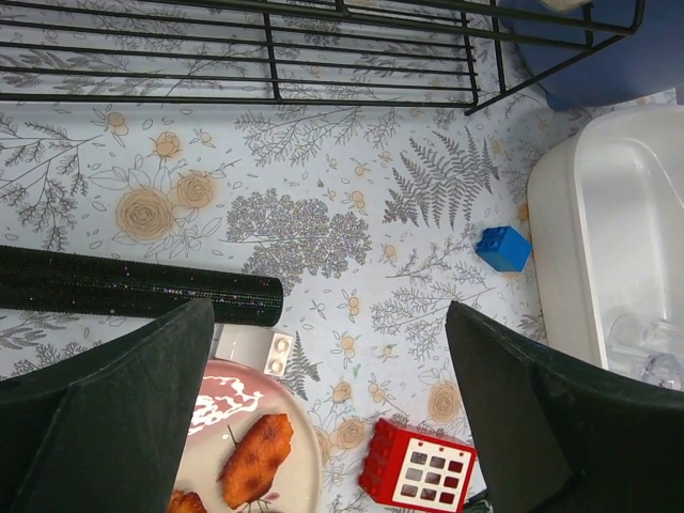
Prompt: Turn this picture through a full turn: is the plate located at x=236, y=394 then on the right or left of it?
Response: Left

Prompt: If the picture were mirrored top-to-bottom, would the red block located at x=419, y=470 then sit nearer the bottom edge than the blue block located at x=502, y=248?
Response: No

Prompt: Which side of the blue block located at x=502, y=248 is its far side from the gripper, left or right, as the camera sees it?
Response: Right

